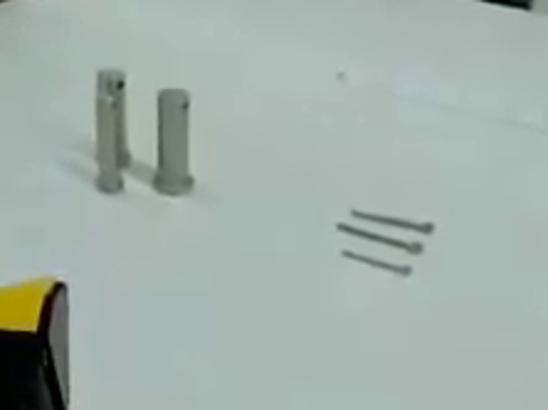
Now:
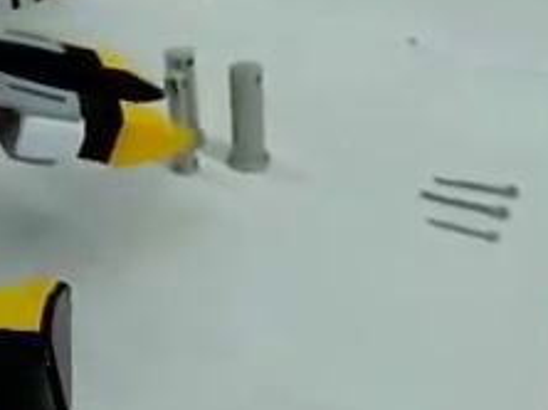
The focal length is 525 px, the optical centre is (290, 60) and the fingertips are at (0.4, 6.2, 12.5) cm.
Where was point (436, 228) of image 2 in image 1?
[350, 259]
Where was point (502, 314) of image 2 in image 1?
[412, 343]
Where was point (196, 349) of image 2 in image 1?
[115, 362]
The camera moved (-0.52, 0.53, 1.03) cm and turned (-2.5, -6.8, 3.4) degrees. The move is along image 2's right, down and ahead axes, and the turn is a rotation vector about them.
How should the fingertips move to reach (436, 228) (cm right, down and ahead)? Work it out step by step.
Match in image 1: (350, 259)
Lens distortion: too large to triangulate
Estimated depth ≈ 26.0 cm
Right of the camera ≈ 7.7 cm
Down from the camera ≈ 8.9 cm
Offset = (right, down, depth) - fingertips = (7.7, 8.9, 26.0) - (0.4, 6.2, 12.5) = (7.3, 2.7, 13.5) cm
Between the fingers? no
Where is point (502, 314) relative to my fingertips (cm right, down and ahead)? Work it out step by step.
Match in image 1: (412, 343)
Lens distortion: too large to triangulate
Estimated depth ≈ 20.1 cm
Right of the camera ≈ 9.5 cm
Down from the camera ≈ 11.4 cm
Offset = (right, down, depth) - fingertips = (9.5, 11.4, 20.1) - (0.4, 6.2, 12.5) = (9.1, 5.2, 7.6) cm
Between the fingers? no
